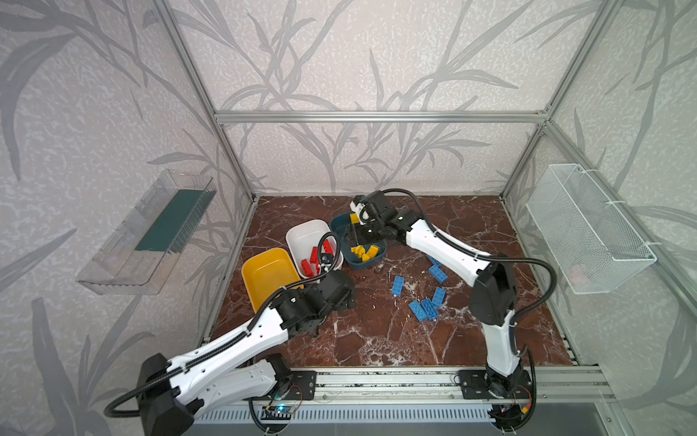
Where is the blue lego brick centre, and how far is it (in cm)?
(399, 281), 94.0 cm
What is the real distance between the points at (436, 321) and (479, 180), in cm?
68.4
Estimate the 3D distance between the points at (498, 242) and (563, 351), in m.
0.406
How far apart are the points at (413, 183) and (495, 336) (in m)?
0.766
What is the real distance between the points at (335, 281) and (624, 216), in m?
0.732
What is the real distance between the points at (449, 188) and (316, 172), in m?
0.621
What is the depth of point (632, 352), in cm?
68.7
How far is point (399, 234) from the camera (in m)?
0.630
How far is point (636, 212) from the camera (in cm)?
67.7
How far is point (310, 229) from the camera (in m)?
1.050
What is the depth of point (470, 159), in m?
1.139
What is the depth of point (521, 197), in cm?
116.7
